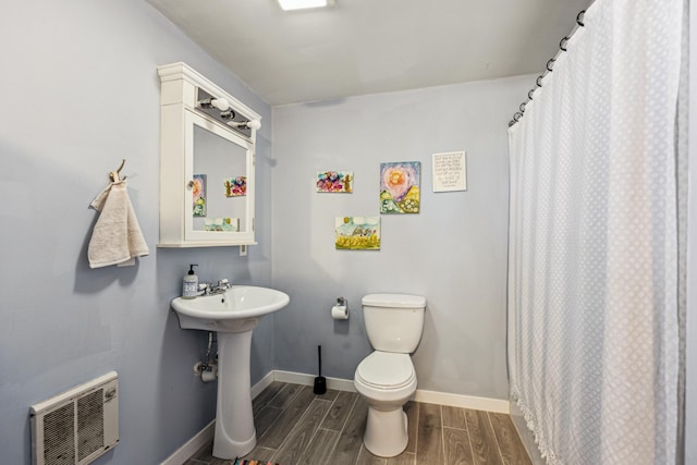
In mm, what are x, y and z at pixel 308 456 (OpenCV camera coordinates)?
(-224, 1264, 1615)

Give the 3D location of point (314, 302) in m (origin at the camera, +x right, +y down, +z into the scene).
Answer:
(-0.28, 0.58, 2.37)

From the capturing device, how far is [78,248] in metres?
1.11

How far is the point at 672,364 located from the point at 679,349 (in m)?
0.05

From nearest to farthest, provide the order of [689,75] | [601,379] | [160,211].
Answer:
[689,75] < [601,379] < [160,211]

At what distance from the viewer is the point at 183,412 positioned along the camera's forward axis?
5.20ft

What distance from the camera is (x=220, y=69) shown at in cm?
189

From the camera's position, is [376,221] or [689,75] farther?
[376,221]

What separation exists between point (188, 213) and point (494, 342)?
2126 millimetres

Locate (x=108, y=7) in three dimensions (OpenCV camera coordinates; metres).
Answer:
(-1.02, -0.96, 1.21)

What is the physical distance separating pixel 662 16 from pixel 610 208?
1.57 ft

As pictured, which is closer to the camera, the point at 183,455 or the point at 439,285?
the point at 183,455

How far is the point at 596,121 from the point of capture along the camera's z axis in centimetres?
94

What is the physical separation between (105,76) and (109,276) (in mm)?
841

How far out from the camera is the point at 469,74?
1.98m

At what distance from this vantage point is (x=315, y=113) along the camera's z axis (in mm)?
2369

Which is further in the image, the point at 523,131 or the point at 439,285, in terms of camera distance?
the point at 439,285

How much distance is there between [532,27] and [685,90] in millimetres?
1128

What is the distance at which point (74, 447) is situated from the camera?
1071mm

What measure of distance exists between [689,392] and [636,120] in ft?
2.25

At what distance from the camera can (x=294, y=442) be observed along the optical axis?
1.72 m

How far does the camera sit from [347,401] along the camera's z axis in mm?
2156

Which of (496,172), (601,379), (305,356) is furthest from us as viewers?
(305,356)
